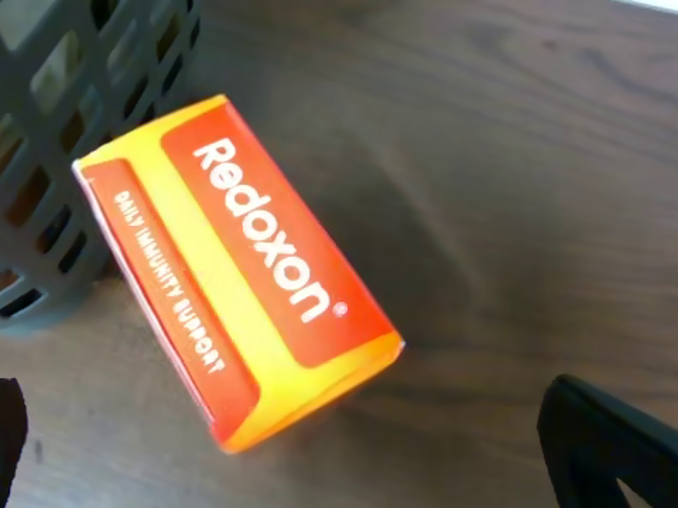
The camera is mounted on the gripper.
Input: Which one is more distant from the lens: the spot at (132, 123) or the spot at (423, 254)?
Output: spot at (423, 254)
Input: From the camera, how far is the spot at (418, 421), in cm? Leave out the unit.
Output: 21.6
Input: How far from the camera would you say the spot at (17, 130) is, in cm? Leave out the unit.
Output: 12.1
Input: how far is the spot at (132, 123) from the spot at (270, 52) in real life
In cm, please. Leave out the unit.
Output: 14.6
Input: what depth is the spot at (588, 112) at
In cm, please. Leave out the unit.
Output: 31.4
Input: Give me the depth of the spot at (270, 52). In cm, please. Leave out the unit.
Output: 30.7
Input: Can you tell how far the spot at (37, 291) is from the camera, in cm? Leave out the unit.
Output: 17.0
